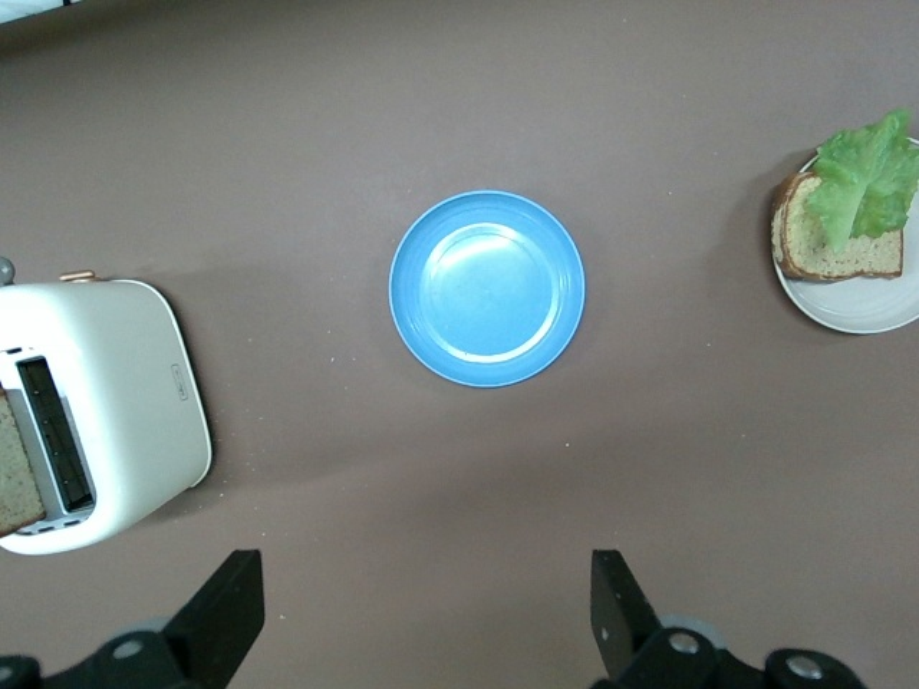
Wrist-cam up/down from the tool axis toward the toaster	Up
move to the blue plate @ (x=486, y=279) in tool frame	Right by 3 cm / up by 10 cm / forward by 43 cm
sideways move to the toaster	Left by 29 cm
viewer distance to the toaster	45 cm
